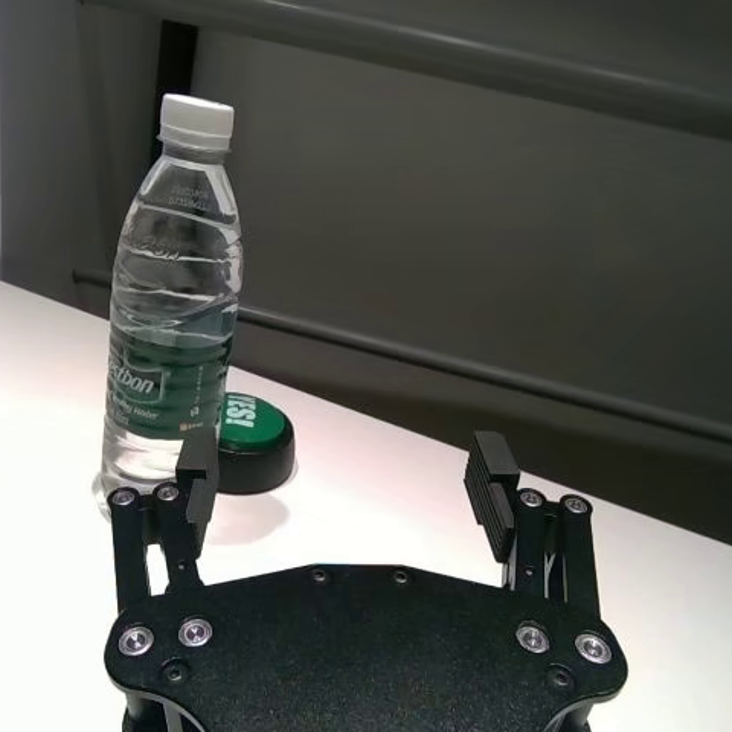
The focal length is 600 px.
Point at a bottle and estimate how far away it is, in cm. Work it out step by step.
Position in the image: (176, 281)
Endpoints: (112, 297), (234, 310)
Apparent size = √((234 - 112)² + (310 - 297)²) = 123 px
True size ≈ 5.8 cm
Distance = focal length · true size / apparent size = 600 · 5.8 / 123 = 28.3 cm
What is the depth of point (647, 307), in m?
0.850
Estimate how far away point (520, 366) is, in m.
0.927
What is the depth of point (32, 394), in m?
0.442
